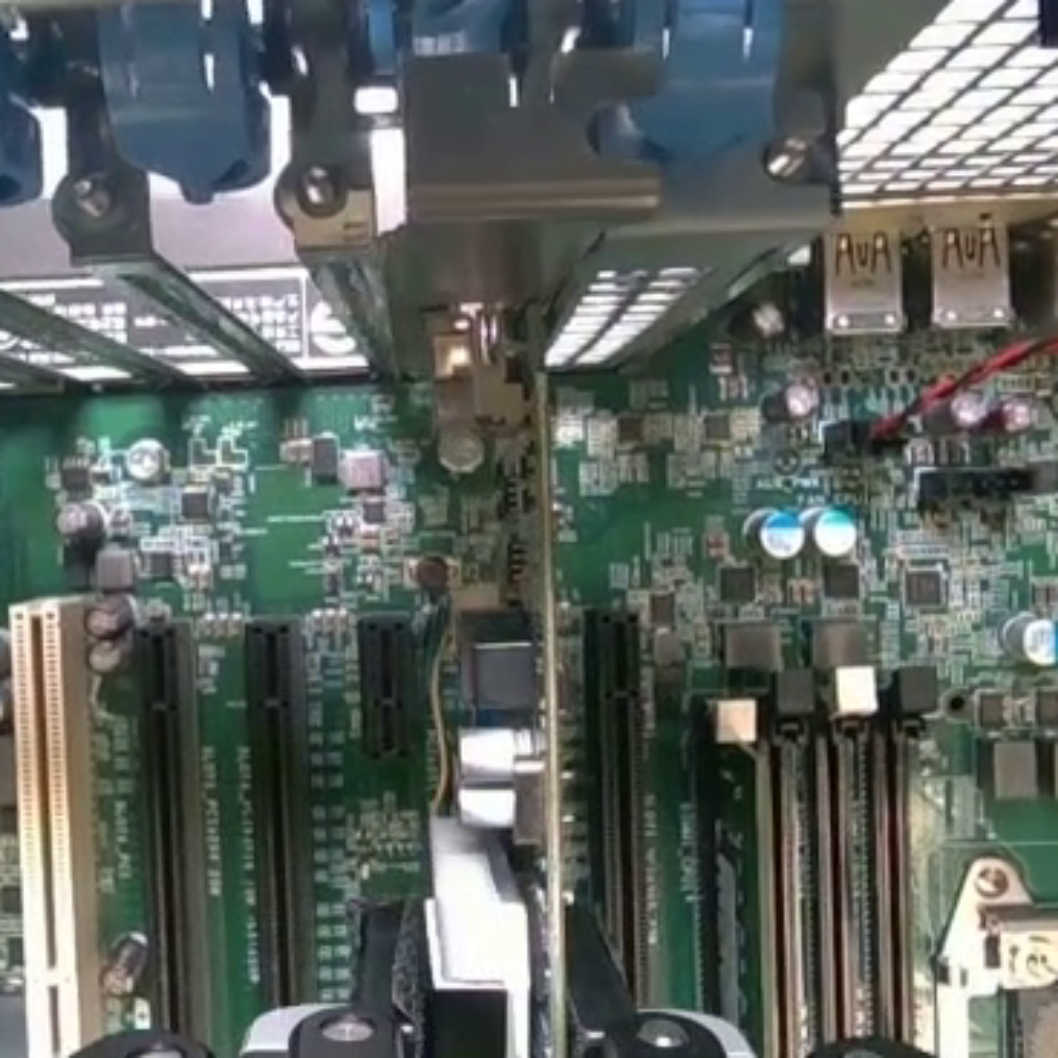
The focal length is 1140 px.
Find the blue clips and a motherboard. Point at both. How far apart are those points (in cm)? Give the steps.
Blue clips: at (177, 82), depth ≈ 8.7 cm
Motherboard: at (857, 526), depth ≈ 20.7 cm
Gap across the image ≈ 10.8 cm
Depth gap = 20.7 − 8.7 = 12.0 cm
Straight-line distance = √(gap across the image² + depth gap²) = √(10.8² + 12.0²) = 16.1 cm
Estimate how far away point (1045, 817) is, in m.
0.205
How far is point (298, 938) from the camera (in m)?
0.211
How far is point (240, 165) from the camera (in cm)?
9.4
